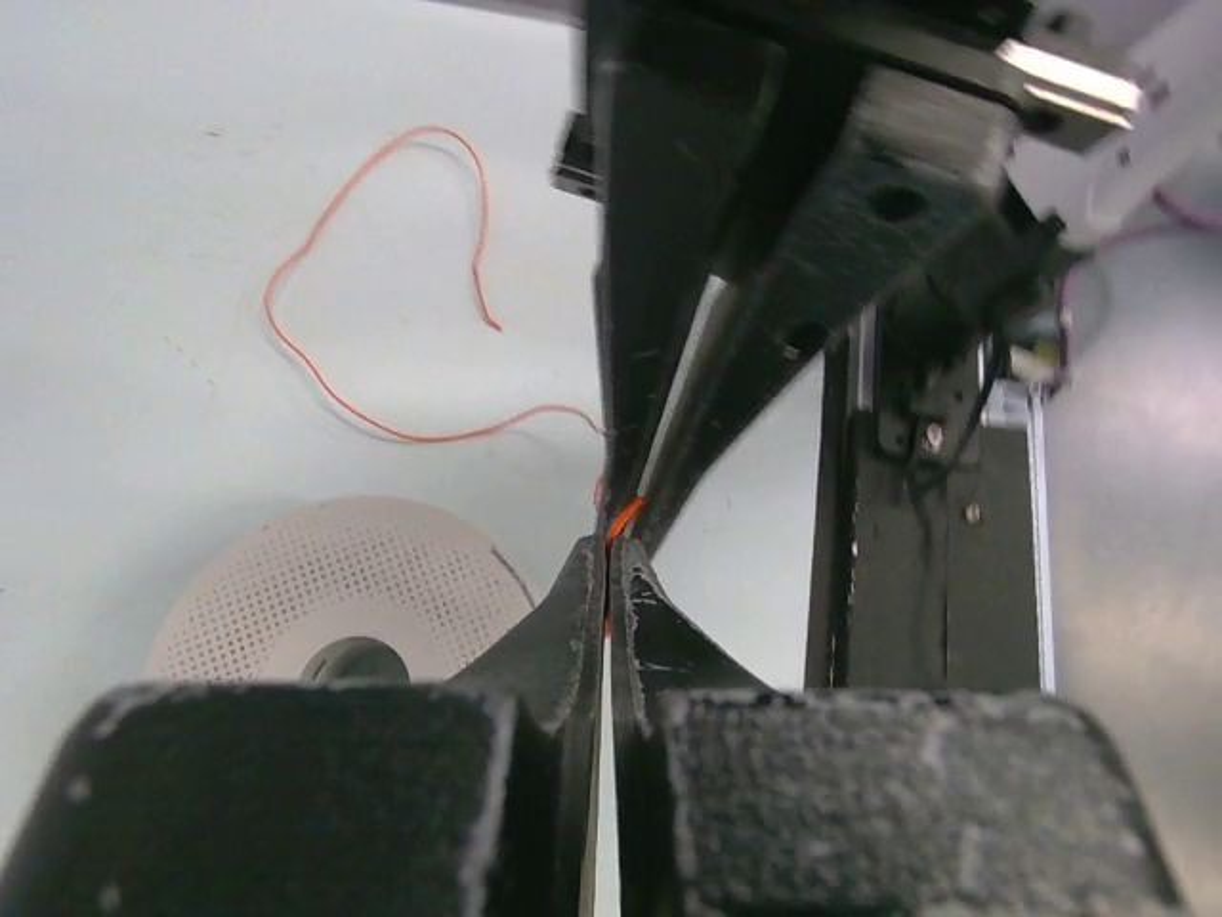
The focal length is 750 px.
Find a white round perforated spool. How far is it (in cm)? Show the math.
Position in the image: (392, 572)
Edges: (188, 588), (526, 588)
Span in the image = 526 - 188 = 338 px
Physical span ≈ 16.7 cm
Depth = focal length * physical span / span in the image = 750 * 16.7 / 338 = 37.1 cm
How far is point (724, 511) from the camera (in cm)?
47.3
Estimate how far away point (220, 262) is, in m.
0.51
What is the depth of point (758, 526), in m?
0.47
